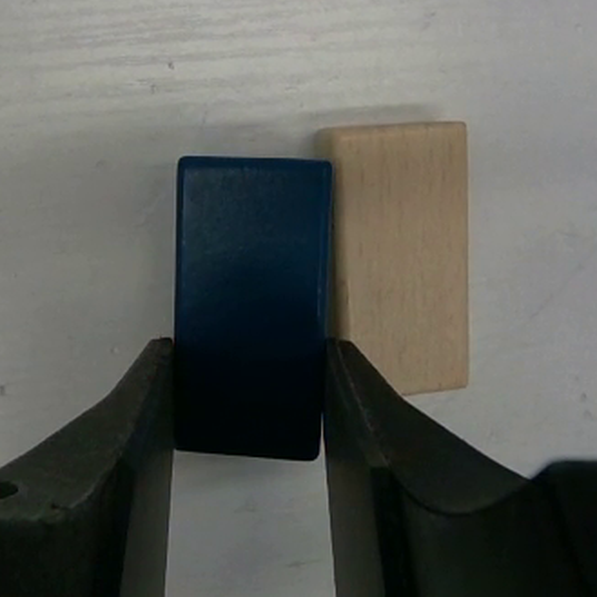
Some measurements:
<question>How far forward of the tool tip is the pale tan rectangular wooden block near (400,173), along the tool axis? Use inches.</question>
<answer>1.0 inches</answer>
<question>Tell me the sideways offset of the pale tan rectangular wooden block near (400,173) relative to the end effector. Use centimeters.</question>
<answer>right by 2.9 centimeters</answer>
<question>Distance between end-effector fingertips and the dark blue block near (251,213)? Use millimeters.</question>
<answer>28 millimeters</answer>
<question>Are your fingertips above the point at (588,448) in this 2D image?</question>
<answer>yes</answer>
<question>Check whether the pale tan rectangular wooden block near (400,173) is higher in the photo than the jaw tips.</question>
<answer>yes</answer>
